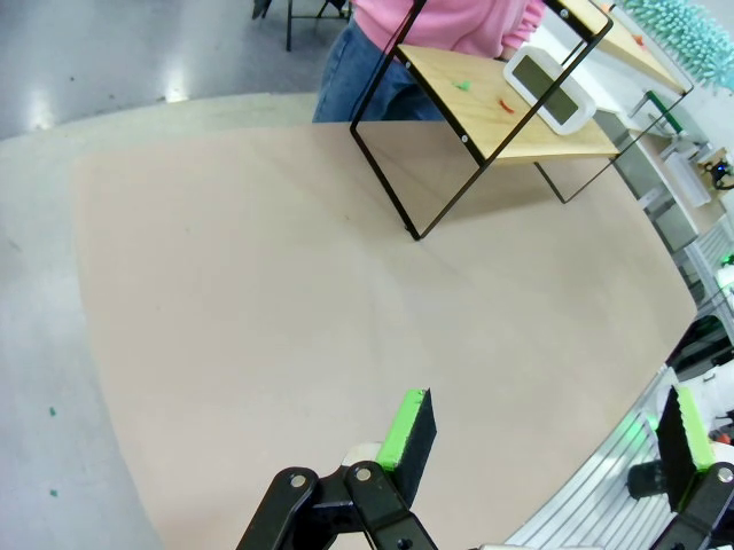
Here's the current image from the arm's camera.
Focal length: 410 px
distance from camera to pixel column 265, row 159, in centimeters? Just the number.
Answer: 55.2
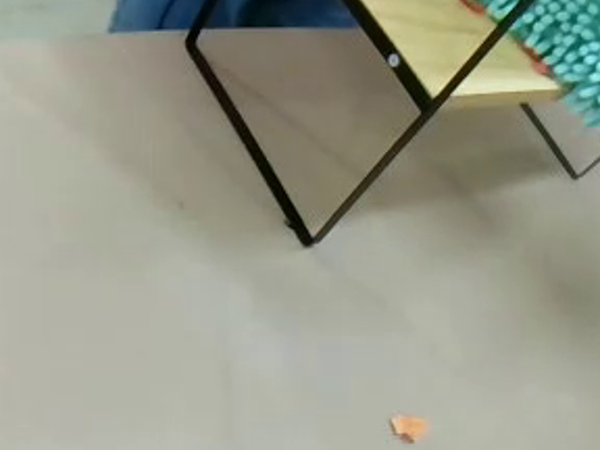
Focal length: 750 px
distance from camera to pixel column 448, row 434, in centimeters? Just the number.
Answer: 60.2
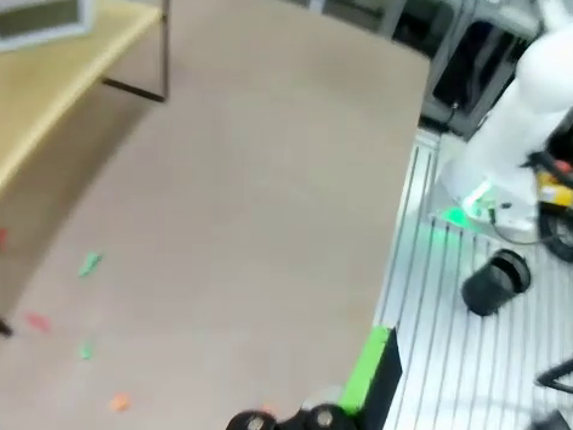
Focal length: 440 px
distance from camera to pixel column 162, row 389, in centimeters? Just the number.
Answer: 42.9
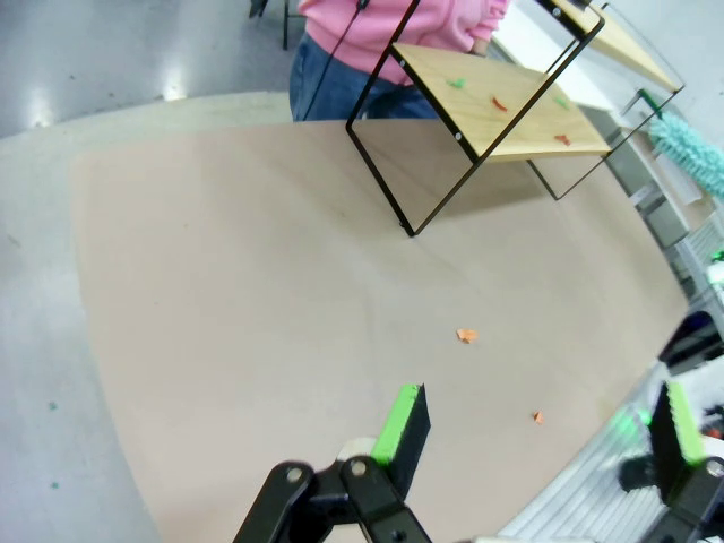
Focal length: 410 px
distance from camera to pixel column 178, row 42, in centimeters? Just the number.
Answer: 170.7
